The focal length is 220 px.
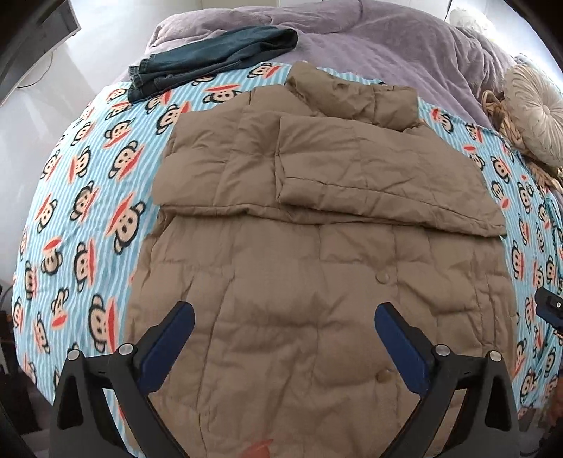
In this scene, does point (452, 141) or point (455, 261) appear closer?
point (455, 261)

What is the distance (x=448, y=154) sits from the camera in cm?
25.2

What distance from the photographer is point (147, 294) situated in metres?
0.19

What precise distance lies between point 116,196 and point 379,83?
565 millimetres

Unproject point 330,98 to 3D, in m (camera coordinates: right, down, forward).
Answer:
(0.069, -0.207, 0.264)

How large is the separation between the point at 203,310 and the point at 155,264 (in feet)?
0.25

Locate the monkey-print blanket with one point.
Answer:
[81, 197]

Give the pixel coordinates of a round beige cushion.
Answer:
[535, 113]

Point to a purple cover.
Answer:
(387, 46)

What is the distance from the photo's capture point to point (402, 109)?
26.7 cm

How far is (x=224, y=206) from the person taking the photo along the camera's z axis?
0.690 ft

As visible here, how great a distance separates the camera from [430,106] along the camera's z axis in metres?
0.36

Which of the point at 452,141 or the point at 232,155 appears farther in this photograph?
the point at 452,141

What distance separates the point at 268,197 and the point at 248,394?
19.2 cm

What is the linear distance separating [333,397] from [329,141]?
0.27m

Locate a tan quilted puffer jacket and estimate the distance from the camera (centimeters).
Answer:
(317,247), 21.2 centimeters

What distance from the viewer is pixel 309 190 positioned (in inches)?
8.44

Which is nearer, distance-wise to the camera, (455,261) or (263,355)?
(263,355)

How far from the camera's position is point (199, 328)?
18.2 cm

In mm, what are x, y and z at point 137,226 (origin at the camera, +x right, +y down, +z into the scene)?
(-193, -19, 241)

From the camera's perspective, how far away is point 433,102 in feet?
1.24
